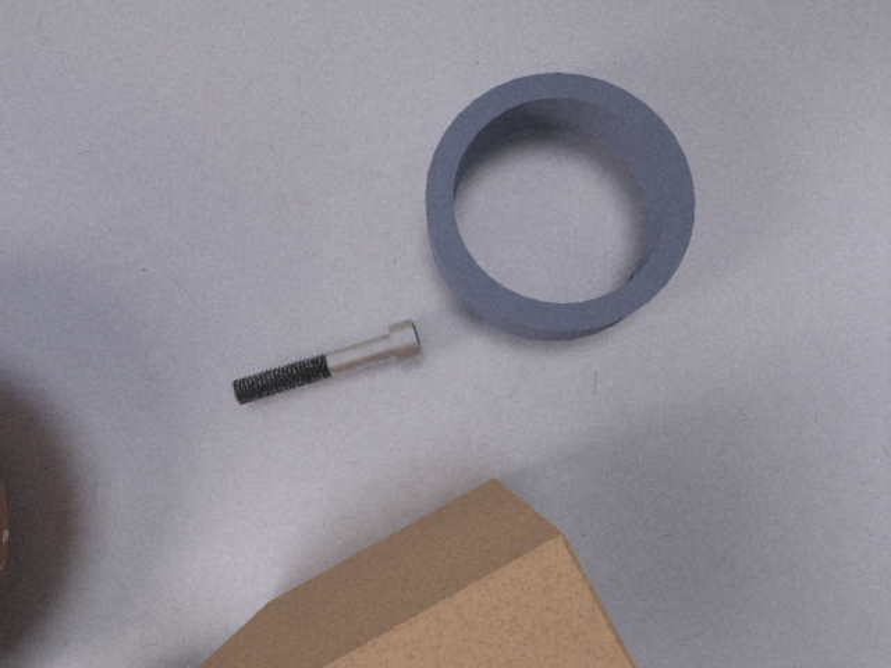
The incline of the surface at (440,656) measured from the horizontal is 0°.
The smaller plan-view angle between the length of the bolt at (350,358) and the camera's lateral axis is 17°.
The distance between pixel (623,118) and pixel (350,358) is 0.131m.
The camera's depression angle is 81°.
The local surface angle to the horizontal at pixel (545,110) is 90°.
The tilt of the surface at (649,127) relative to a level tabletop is 0°.
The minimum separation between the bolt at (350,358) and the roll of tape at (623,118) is 0.019m.
